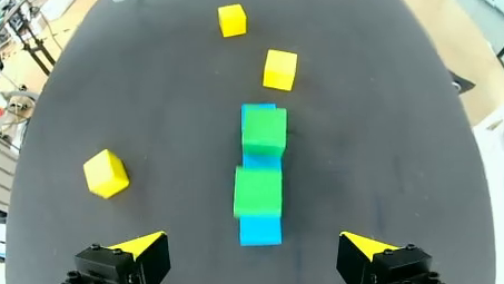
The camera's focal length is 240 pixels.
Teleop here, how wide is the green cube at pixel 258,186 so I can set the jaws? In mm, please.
~29 mm
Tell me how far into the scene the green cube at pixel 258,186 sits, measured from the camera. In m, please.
~0.149 m
